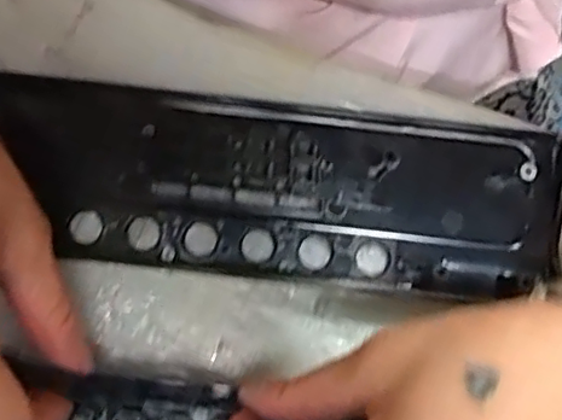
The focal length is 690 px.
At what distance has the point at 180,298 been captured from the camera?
0.265 m

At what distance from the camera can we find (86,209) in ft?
0.871

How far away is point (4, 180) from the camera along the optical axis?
205 mm

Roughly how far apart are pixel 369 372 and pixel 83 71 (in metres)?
0.164

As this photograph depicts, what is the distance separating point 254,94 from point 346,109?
0.121 feet

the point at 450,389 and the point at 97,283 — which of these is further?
the point at 97,283

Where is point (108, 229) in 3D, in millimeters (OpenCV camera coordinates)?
(-66, 8, 265)

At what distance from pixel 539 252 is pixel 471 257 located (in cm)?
2.5

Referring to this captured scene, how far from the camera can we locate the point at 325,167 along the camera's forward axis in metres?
0.263

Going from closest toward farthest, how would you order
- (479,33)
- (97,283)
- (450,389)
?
(450,389)
(97,283)
(479,33)

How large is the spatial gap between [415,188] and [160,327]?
0.367 ft

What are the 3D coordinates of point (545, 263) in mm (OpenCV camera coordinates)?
(100, 20, 264)

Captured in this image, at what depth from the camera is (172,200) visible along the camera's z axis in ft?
0.874

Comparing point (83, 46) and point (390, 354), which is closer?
point (390, 354)

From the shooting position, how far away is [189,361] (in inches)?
10.33

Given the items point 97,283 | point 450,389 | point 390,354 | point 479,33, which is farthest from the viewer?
point 479,33

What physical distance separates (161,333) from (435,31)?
0.208m

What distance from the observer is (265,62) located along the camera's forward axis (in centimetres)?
27.7

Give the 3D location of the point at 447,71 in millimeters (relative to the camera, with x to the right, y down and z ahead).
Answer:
(90, -75, 375)

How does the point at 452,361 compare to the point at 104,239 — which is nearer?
the point at 452,361

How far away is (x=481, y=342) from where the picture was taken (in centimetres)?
17.8

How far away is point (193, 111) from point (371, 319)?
0.106 meters

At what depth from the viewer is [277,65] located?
27.7 cm
